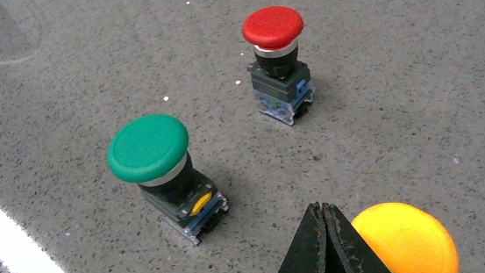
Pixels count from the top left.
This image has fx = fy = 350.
How about the green button, does it exceed 2.4cm across?
a: No
b: Yes
Answer: b: Yes
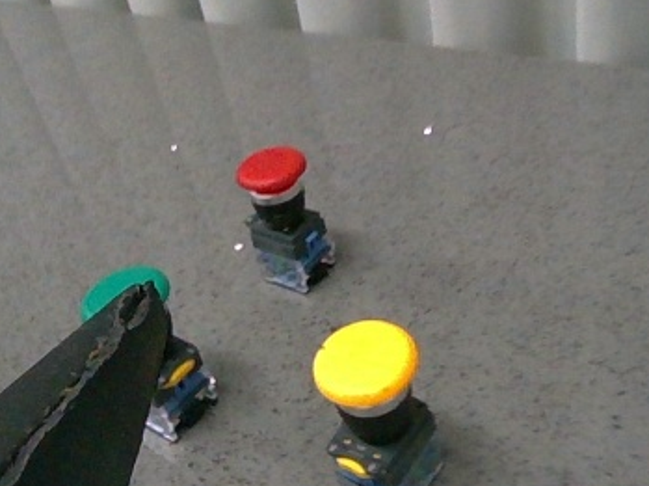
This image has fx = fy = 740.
How about the yellow button at <365, 364>, does it exceed 2cm across?
a: Yes
b: No
Answer: a: Yes
